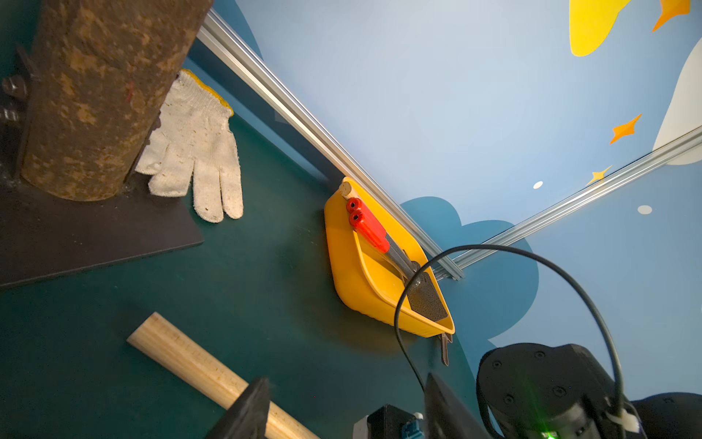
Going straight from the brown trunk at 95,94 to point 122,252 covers 10.2 centimeters.
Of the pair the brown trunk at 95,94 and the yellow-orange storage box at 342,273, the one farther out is the yellow-orange storage box.
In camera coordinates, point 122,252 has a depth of 17.9 centimeters.
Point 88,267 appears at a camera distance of 16.1 centimeters.
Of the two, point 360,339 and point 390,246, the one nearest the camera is point 360,339.
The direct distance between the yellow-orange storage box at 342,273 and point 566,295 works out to 71.5 centimeters.
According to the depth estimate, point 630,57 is 45.4 centimeters from the camera.
